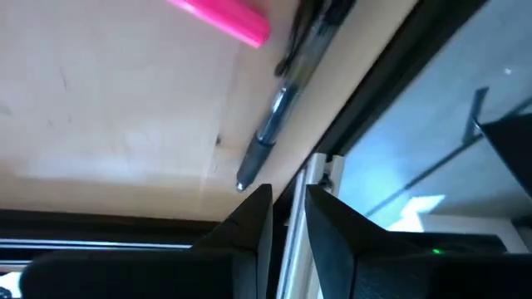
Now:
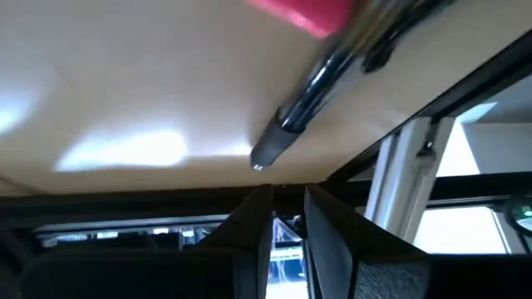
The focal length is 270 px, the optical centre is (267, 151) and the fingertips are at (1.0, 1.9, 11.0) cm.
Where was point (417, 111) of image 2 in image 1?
[315, 147]
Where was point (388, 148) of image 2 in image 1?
[300, 185]
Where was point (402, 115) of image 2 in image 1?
[306, 149]
